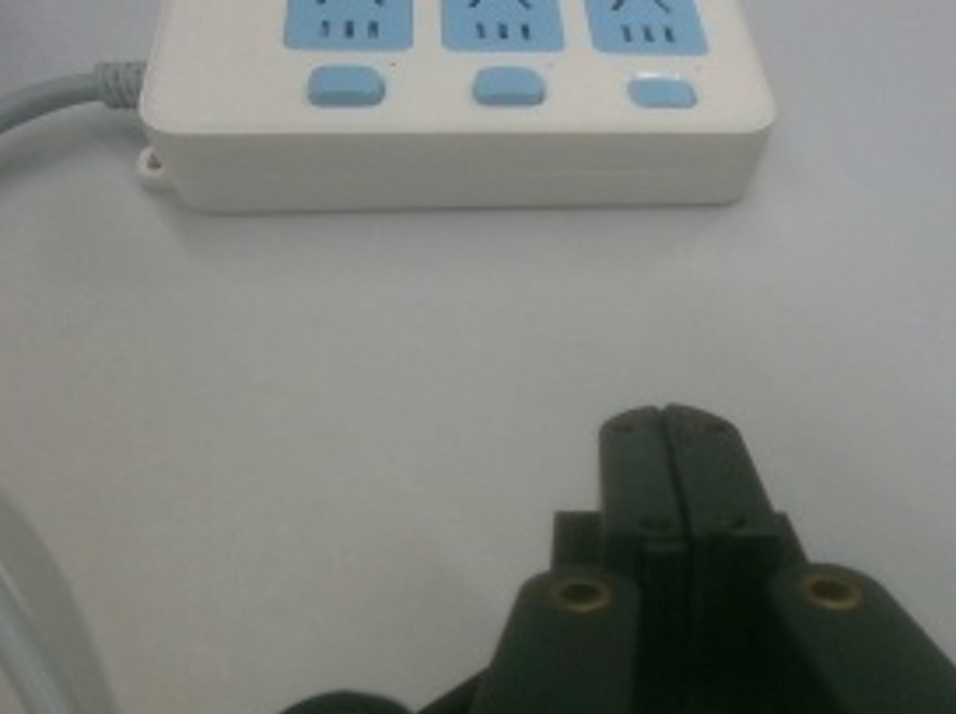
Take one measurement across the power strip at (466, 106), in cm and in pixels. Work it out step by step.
Physical size ≈ 16.5 cm
Edges: (141, 106), (772, 106)
Size in pixels = 772 - 141 = 631 px
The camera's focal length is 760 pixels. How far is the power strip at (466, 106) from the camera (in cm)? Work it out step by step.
Depth = focal length × physical size / size in pixels = 760 × 16.5 / 631 = 19.9 cm
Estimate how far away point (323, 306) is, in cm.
19.9
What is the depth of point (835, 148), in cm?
25.3
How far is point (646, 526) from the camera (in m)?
0.083
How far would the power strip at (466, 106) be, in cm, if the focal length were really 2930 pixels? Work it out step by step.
Depth = focal length × physical size / size in pixels = 2930 × 16.5 / 631 = 76.6 cm
